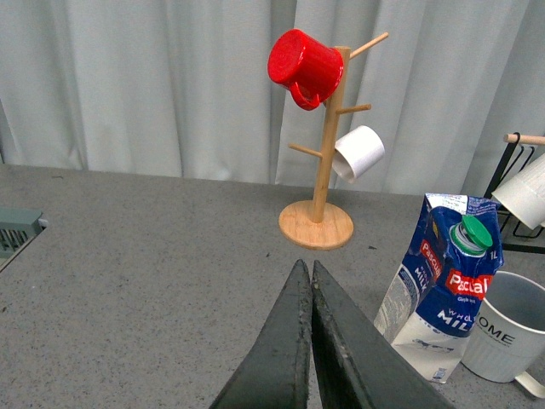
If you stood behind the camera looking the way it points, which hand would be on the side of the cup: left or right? right
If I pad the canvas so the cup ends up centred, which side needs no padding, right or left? left
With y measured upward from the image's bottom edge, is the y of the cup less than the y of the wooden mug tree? no
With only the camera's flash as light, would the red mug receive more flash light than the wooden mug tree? yes
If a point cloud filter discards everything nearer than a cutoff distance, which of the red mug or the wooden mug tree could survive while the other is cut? the wooden mug tree
